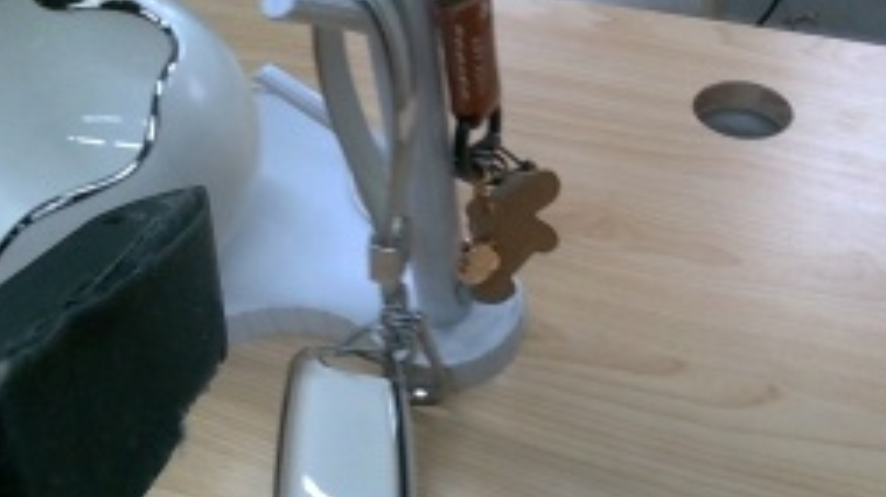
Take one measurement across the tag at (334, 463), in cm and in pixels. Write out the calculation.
True span: about 4.1 cm
Opposite edges: (278, 463), (407, 463)
Span in pixels = 407 - 278 = 129 px
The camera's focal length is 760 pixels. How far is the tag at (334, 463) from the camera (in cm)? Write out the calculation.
Distance from the camera = focal length * true span / span in pixels = 760 * 4.1 / 129 = 24.2 cm
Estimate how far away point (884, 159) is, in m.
0.355
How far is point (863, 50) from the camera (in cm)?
42.6
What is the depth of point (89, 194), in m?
0.221
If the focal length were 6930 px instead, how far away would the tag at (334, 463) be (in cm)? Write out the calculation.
Distance from the camera = focal length * true span / span in pixels = 6930 * 4.1 / 129 = 220.3 cm
